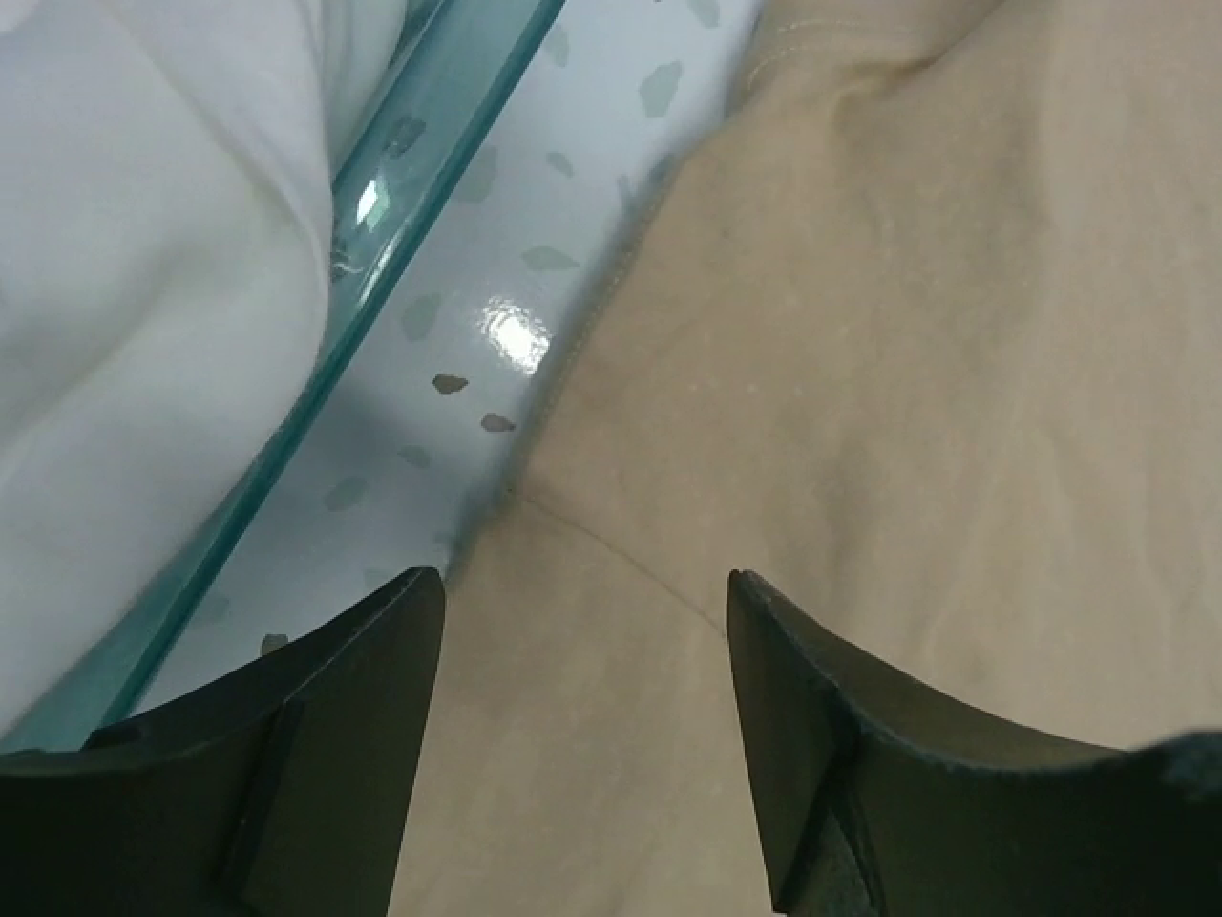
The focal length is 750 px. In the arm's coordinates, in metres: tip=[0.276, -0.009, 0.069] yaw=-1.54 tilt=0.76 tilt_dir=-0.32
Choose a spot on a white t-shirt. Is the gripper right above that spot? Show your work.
White t-shirt: at (132, 285)
Spot straight below the gripper: (521, 523)
Gap right in the picture: about -0.066 m
Gap up in the picture: about 0.053 m
Picture right, in the arm's axes = (cos(yaw), sin(yaw)) = (cos(-1.54), sin(-1.54)) = (0.031, -1.000)
Picture up, in the arm's axes = (-sin(yaw), cos(yaw)) = (1.000, 0.031)
Move = gap right * picture right + gap up * picture up = -0.066 * (0.031, -1.000) + 0.053 * (1.000, 0.031) = (0.051, 0.068) m
Goal = tip + move = (0.276, -0.009) + (0.051, 0.068) = (0.327, 0.059) m
Length of the move = sqrt(0.051^2 + 0.068^2) = 0.085 m
Lined up (within 0.02 m)? 0.085 >= 0.02, so no
